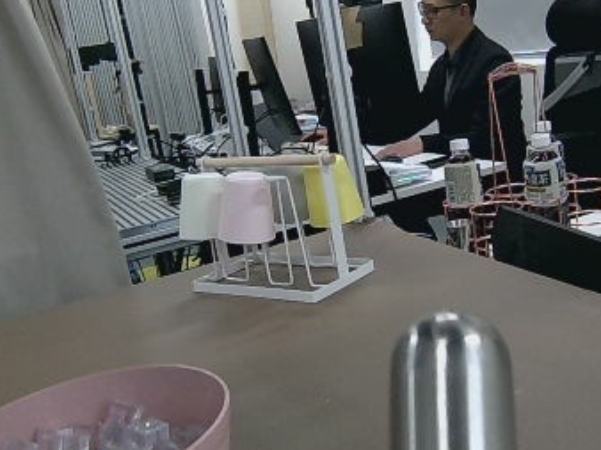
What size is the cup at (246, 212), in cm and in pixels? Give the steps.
Physical span ~ 9.3 cm
Edges: (246, 171), (246, 242)
Apparent span = 242 - 171 = 71 px
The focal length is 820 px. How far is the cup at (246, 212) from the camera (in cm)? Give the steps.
Distance from the camera = focal length * physical span / apparent span = 820 * 9.3 / 71 = 107.4 cm
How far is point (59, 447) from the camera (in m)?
0.595
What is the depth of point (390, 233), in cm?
131.0
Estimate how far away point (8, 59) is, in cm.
166.6
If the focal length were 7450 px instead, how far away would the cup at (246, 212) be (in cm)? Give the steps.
Distance from the camera = focal length * physical span / apparent span = 7450 * 9.3 / 71 = 975.8 cm
